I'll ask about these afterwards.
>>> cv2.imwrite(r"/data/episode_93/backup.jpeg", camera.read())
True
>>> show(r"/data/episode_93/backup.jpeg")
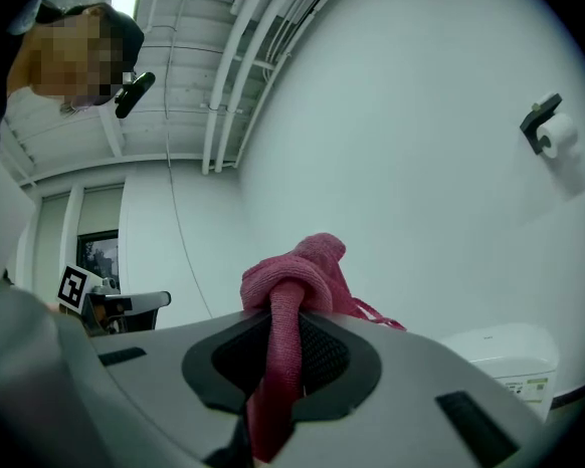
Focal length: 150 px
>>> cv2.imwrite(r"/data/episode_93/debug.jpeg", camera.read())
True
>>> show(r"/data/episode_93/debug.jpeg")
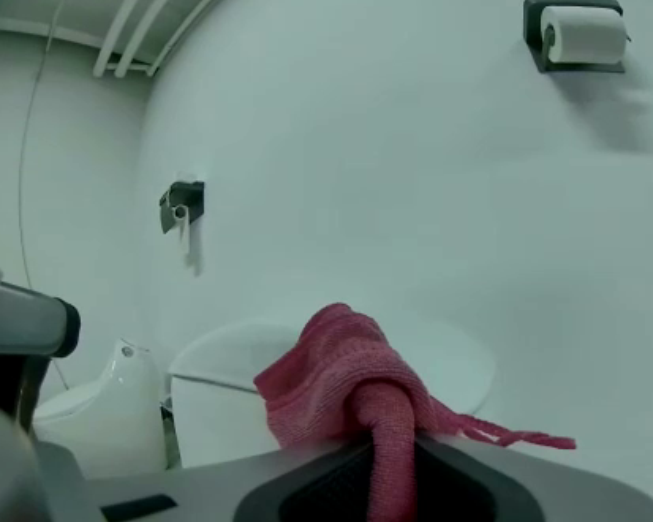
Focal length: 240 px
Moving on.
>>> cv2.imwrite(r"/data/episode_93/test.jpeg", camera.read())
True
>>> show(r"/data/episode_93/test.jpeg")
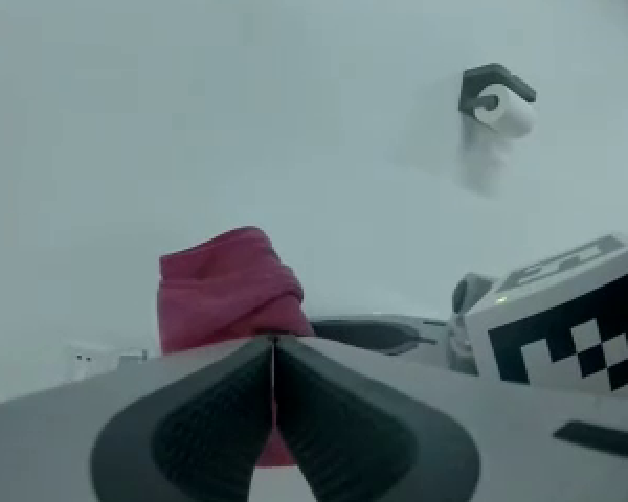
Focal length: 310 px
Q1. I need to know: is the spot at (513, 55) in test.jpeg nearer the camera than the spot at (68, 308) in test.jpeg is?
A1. Nope

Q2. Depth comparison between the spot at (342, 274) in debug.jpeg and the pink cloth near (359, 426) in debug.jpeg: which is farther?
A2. The spot at (342, 274) in debug.jpeg

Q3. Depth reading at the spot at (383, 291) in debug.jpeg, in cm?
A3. About 42.1 centimetres

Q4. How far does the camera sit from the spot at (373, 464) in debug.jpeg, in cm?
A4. About 7.4 centimetres

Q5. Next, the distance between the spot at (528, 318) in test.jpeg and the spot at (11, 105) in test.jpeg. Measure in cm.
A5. About 62.0 centimetres

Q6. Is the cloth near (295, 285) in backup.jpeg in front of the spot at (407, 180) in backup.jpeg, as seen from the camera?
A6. Yep

